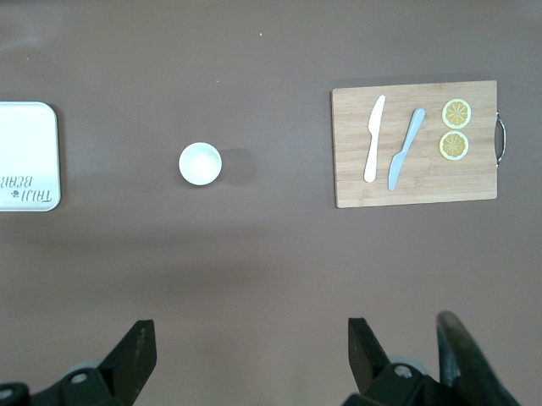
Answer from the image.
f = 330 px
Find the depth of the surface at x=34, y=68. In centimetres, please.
About 65.7 cm.
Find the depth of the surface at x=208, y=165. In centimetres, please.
About 59.9 cm.
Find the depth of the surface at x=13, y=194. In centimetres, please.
About 67.2 cm.
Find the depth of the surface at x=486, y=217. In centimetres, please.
About 67.9 cm.
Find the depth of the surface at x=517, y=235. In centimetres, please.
About 68.2 cm.
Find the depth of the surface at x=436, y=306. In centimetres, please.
About 69.3 cm.
